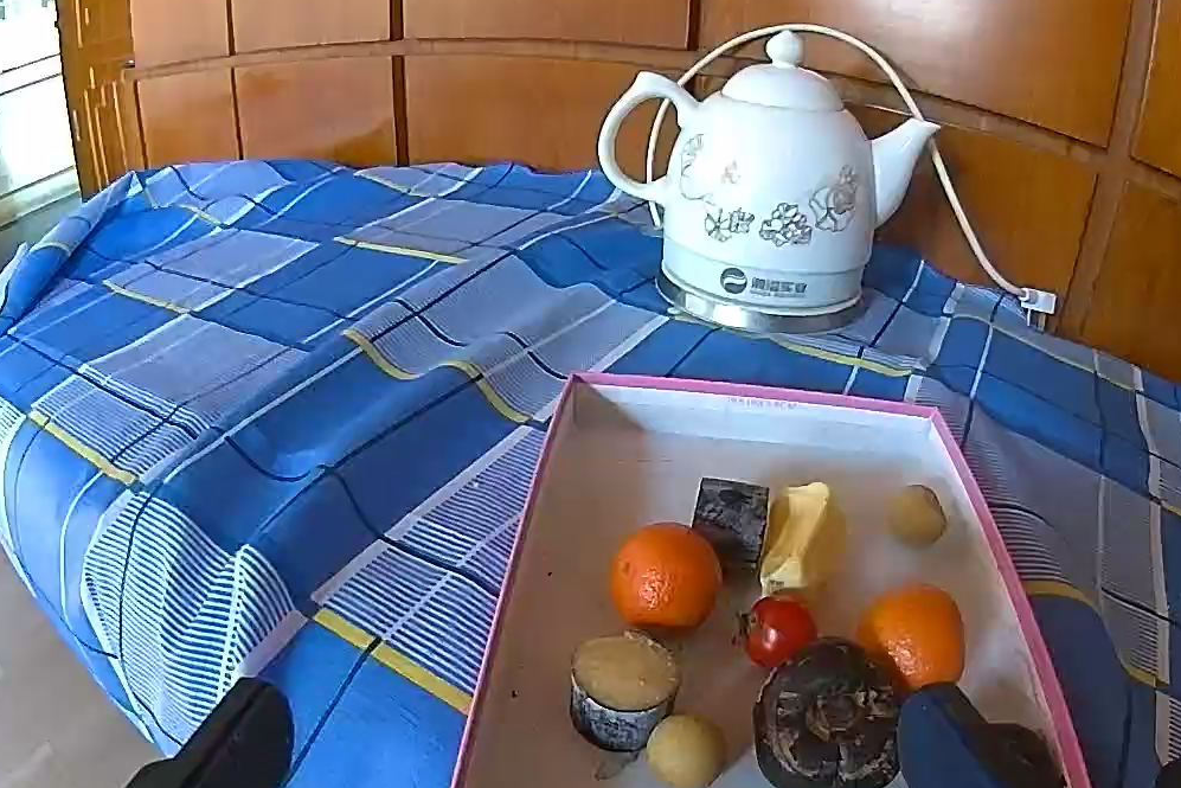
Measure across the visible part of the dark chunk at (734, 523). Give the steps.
Actual size: about 2.8 cm
Endpoints: (693, 514), (766, 530)
Size in the image = sqrt((766 - 693)^2 + (530 - 514)^2) = 75 px
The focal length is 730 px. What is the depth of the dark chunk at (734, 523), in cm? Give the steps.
Distance = focal length * actual size / size in the image = 730 * 2.8 / 75 = 27.3 cm
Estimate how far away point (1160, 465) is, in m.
0.363
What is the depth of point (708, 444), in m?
0.355
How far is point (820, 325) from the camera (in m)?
0.473
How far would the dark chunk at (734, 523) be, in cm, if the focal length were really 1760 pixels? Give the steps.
Distance = focal length * actual size / size in the image = 1760 * 2.8 / 75 = 65.7 cm
